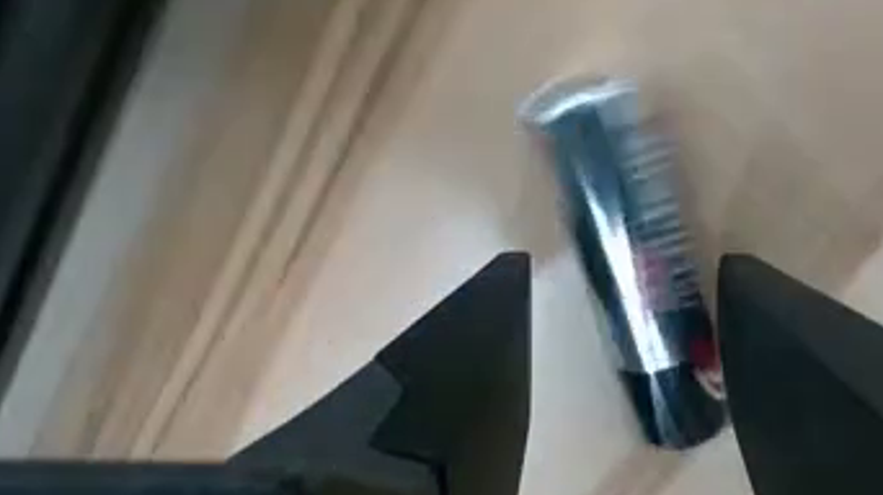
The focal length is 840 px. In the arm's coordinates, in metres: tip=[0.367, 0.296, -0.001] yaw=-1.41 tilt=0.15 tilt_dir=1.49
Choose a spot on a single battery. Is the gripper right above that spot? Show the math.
Single battery: at (628, 261)
Spot straight below the gripper: (637, 296)
Error right in the image ≈ -0.001 m
Error up in the image ≈ 0.007 m
Image right, in the arm's axes = (cos(yaw), sin(yaw)) = (cos(-1.41), sin(-1.41)) = (0.160, -0.987)
Image up, in the arm's axes = (-sin(yaw), cos(yaw)) = (0.987, 0.160)
Move = error right * image right + error up * image up = -0.001 * (0.160, -0.987) + 0.007 * (0.987, 0.160) = (0.007, 0.002) m
Target = tip + move = (0.367, 0.296) + (0.007, 0.002) = (0.374, 0.298) m
Length of the move = sqrt(0.007^2 + 0.002^2) = 0.007 m
Lined up (within 0.02 m)? 0.007 < 0.02, so yes
